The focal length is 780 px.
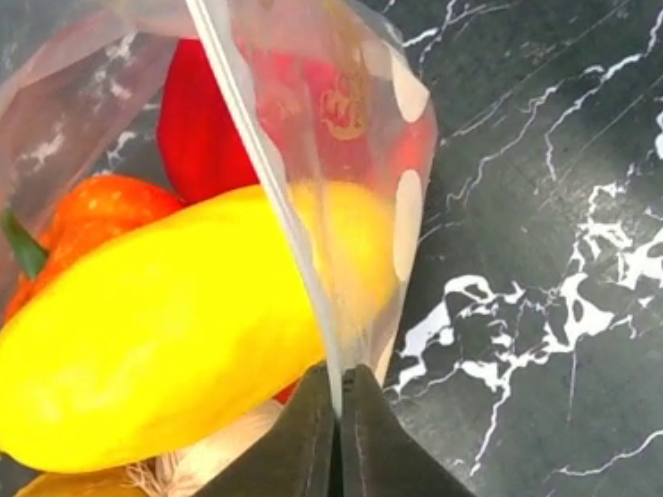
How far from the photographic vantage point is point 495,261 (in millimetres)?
351

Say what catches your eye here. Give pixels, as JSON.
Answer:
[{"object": "clear dotted wall", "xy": [306, 58]}]

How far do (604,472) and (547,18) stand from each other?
20.3 cm

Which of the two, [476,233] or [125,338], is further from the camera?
[476,233]

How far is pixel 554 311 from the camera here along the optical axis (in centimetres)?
34.4

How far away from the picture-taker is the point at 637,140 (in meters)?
0.337

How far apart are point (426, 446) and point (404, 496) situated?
28.2cm

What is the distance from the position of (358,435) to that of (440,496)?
0.023m

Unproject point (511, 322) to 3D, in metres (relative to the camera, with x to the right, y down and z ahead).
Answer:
(0.082, 0.034, 0.348)

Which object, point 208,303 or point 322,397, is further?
point 208,303

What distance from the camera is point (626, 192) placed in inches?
13.28

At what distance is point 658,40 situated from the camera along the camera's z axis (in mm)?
335

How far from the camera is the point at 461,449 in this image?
0.352 meters

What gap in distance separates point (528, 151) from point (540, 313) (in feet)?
0.240

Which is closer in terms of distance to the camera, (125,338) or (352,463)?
(352,463)

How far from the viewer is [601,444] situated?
0.337 metres

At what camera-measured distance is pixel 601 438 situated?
337mm

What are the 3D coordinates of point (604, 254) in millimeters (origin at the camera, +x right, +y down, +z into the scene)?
(121, 3, 339)
